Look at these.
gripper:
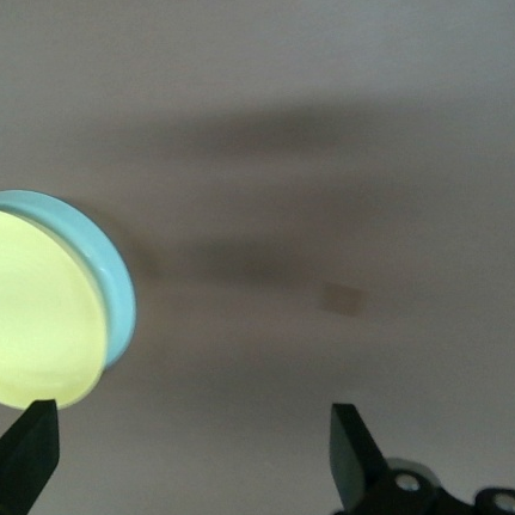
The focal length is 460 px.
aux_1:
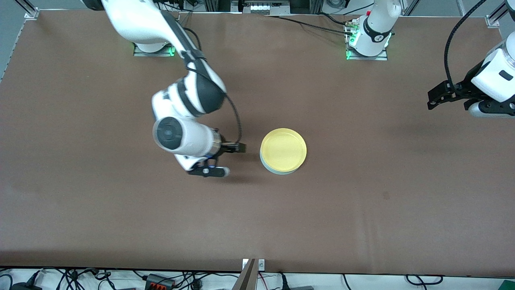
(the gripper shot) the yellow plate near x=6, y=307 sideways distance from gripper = Left: 17.1cm
